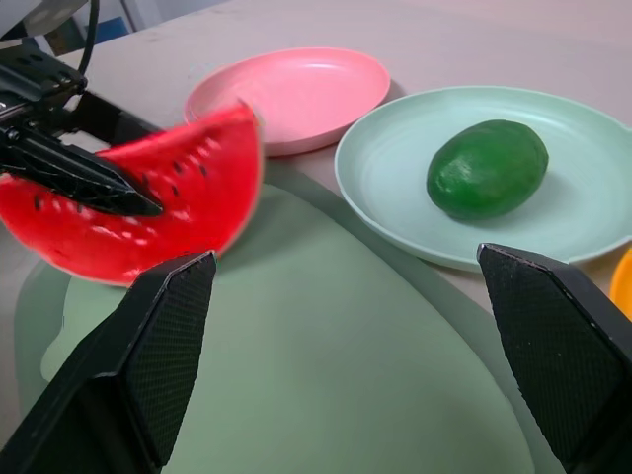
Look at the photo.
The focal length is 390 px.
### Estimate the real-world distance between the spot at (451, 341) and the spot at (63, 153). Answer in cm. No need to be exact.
21 cm

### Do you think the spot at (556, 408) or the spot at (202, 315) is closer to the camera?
The spot at (556, 408)

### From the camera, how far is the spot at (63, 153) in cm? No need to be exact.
18 cm

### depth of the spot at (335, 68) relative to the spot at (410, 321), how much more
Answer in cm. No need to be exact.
22 cm

